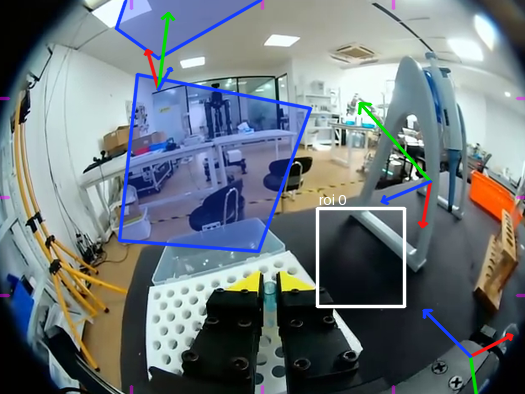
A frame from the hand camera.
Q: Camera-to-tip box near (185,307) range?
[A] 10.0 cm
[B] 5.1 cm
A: [A]
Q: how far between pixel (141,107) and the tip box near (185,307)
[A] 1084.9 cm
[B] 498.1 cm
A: [B]
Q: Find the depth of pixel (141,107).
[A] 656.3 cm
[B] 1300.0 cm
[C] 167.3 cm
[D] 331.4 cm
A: [D]
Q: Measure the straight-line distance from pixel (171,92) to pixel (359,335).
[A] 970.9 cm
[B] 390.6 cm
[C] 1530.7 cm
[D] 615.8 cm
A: [D]
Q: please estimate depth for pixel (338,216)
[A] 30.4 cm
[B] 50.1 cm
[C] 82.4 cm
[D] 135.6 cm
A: [A]
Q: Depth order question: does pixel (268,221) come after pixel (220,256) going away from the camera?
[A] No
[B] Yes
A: [B]
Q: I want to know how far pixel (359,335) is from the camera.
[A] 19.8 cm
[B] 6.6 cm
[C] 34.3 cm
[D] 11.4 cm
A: [D]
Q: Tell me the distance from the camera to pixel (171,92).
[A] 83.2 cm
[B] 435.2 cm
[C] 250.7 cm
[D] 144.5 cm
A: [B]
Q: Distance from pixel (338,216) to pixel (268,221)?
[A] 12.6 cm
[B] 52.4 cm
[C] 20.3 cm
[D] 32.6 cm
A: [A]
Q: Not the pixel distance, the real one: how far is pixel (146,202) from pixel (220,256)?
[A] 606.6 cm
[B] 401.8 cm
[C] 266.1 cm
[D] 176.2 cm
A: [C]
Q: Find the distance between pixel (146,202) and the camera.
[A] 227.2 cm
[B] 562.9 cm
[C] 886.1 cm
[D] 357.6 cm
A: [A]
